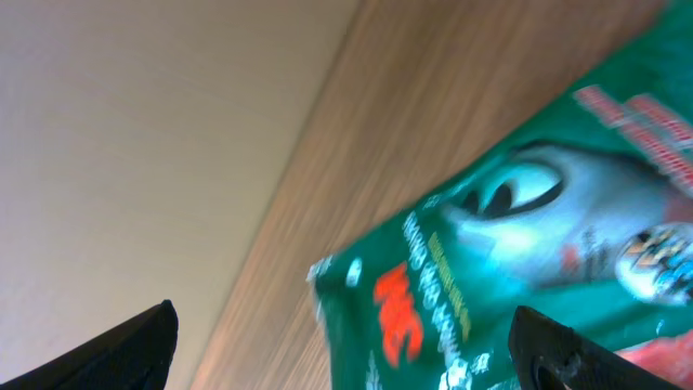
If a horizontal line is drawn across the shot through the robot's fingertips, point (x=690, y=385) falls below it.
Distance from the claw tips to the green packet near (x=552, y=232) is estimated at 13.8 cm.
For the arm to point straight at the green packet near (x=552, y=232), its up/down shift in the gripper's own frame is 2.1 cm down.
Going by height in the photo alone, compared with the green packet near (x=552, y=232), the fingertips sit lower.
